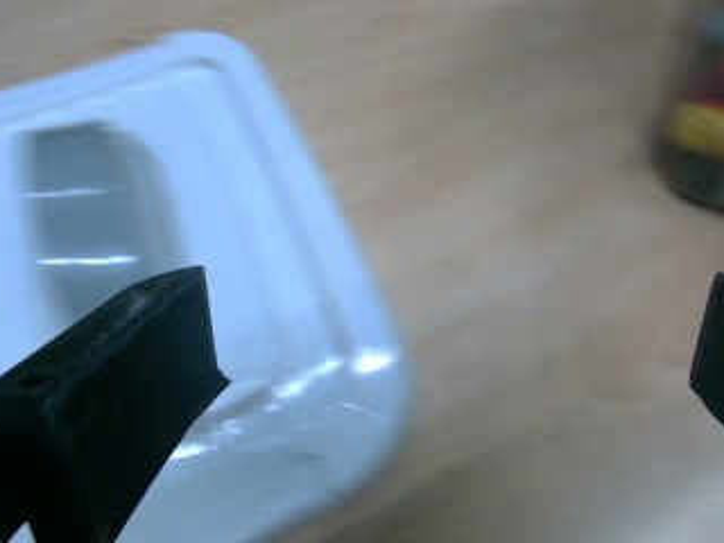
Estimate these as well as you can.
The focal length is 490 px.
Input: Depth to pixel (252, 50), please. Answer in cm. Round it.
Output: 27 cm
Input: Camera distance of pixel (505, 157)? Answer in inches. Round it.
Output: 8 in
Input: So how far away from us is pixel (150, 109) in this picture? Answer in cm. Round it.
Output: 24 cm
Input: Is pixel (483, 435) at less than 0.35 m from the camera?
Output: yes
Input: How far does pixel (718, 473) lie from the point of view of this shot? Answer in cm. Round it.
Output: 14 cm
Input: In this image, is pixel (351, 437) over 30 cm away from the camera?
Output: no
